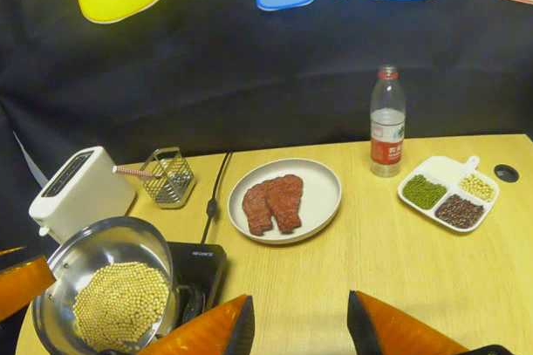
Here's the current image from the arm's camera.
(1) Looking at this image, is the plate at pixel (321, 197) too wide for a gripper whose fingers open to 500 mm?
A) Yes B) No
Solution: B)
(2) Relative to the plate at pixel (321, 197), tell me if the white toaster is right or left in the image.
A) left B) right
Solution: A)
